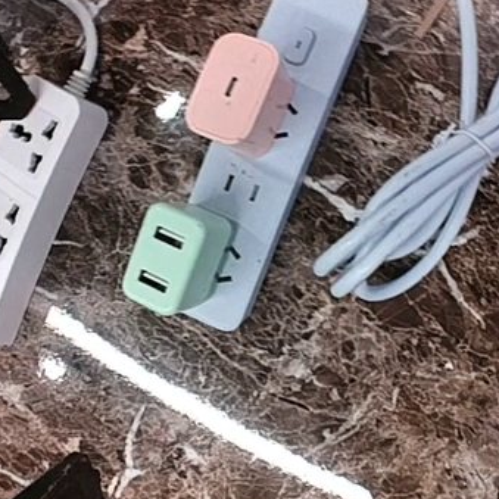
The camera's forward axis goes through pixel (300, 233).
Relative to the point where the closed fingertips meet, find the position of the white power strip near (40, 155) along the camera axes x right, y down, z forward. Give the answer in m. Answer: (-0.136, -0.093, 0.144)
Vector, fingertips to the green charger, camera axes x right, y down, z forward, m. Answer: (-0.043, -0.049, 0.090)
